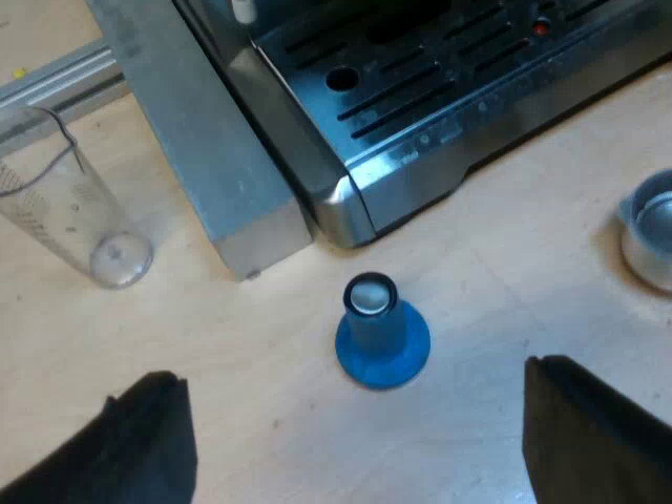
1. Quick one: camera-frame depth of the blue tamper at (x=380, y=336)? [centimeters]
approx. 30.0 centimetres
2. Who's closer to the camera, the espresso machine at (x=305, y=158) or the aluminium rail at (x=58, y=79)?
the espresso machine
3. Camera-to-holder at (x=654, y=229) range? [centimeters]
approx. 34.3 centimetres
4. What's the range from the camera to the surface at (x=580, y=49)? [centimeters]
approx. 35.5 centimetres
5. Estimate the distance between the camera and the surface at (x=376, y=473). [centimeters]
approx. 31.9 centimetres
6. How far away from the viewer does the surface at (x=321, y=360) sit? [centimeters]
approx. 35.0 centimetres
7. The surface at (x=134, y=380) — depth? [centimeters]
approx. 36.0 centimetres
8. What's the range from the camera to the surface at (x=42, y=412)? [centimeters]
approx. 36.0 centimetres
